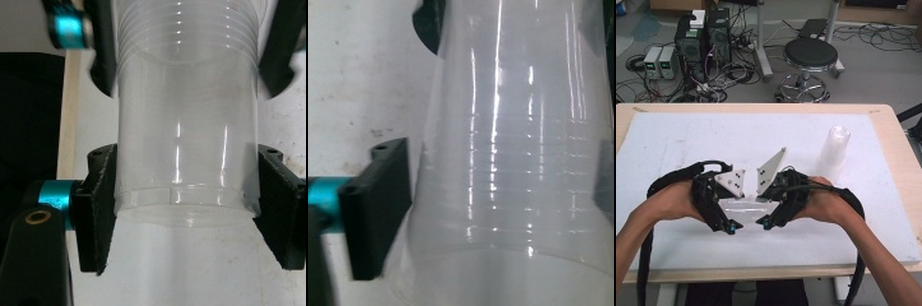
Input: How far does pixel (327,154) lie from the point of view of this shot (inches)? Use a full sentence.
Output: From the viewpoint of this photo, pixel (327,154) is 8.6 inches away.
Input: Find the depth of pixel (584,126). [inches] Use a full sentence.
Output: Relative to the camera, pixel (584,126) sits at a depth of 4.1 inches.
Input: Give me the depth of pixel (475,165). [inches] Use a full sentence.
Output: From the lens, pixel (475,165) is about 4.2 inches away.
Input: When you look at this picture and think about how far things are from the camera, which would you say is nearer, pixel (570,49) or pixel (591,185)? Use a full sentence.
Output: Of the two, pixel (570,49) and pixel (591,185), the one nearest the camera is pixel (591,185).
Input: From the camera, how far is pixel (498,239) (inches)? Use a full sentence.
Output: Measured from the camera, pixel (498,239) is 3.8 inches away.
